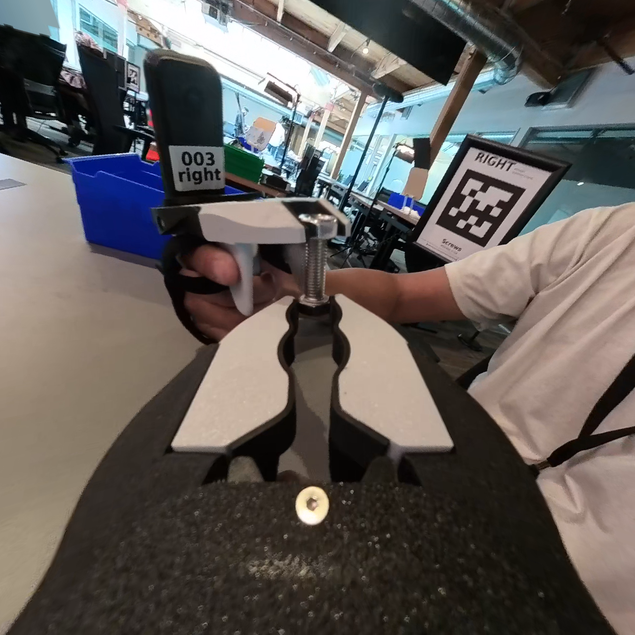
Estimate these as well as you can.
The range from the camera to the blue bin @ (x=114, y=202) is 35 centimeters.
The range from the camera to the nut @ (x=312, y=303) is 13 centimeters.
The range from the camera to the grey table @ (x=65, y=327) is 25 centimeters.
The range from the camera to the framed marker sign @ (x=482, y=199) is 70 centimeters.
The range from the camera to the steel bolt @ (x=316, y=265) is 12 centimeters.
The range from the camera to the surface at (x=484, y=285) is 40 centimeters.
